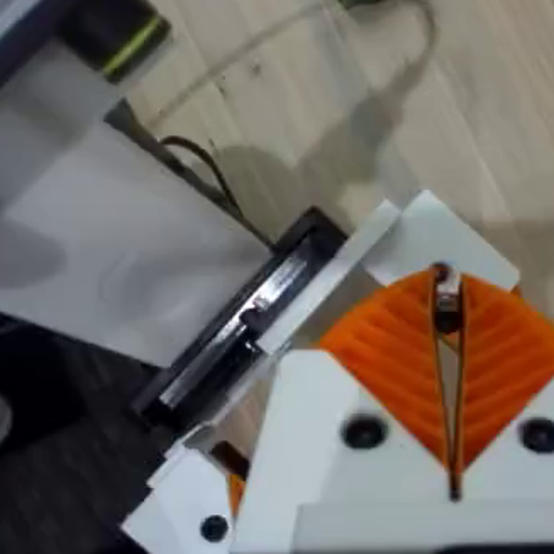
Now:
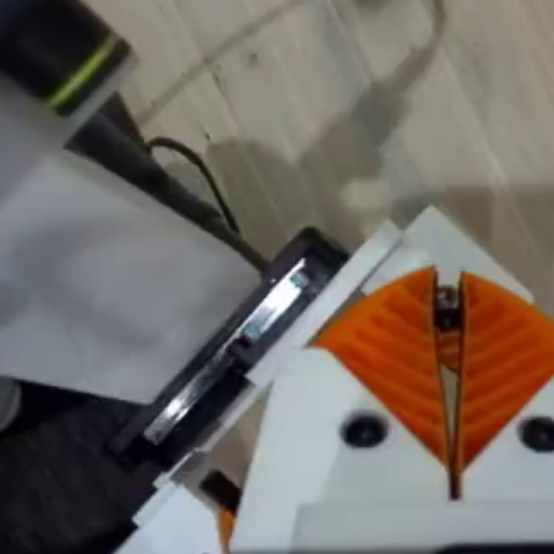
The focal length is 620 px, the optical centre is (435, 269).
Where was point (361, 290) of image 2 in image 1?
[363, 265]
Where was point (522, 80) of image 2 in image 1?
[509, 90]
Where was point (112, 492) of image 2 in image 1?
[100, 512]
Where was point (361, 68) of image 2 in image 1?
[358, 79]
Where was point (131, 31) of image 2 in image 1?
hidden
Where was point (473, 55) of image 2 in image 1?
[463, 66]
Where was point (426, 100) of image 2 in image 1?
[419, 109]
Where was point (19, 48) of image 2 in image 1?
[82, 22]
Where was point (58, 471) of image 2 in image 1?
[47, 493]
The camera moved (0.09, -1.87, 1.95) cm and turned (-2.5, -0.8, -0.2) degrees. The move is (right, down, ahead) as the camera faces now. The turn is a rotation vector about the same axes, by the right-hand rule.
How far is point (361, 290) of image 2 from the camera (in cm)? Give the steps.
In image 1: (363, 265)
Lens distortion: small
With the camera's turn undone = (363, 265) rotated by (2.5, 0.8, 0.2) degrees = (372, 238)
Parallax in y = 238 - 290 = -52 px
Pixels from centre = 238 - 269 = -31 px
Depth = (focal length * move down - pixels from centre * move ahead) / parallax = (620 * (-1.87) - (-31) * 1.95) / (-52) = (-1159.4 - (-60.45)) / (-52) = -1098.95 / (-52) = 21.1 cm
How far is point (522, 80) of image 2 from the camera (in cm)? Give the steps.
In image 1: (509, 90)
Lens distortion: small
With the camera's turn undone = (509, 90) rotated by (2.5, 0.8, 0.2) degrees = (520, 60)
Parallax in y = 60 - 80 = -20 px
Pixels from centre = 60 - 269 = -209 px
Depth = (focal length * move down - pixels from centre * move ahead) / parallax = (620 * (-1.87) - (-209) * 1.95) / (-20) = (-1159.4 - (-407.55)) / (-20) = -751.85 / (-20) = 37.6 cm
